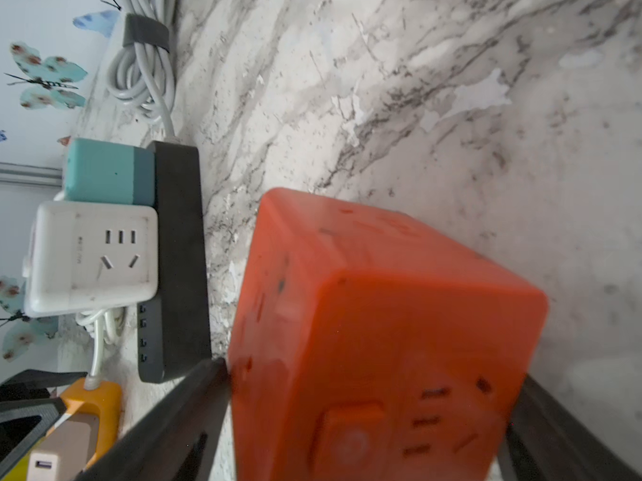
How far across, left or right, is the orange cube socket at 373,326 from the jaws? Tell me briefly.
From here, 0.004 meters to the right.
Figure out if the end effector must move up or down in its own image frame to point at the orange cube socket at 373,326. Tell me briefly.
Looks like up.
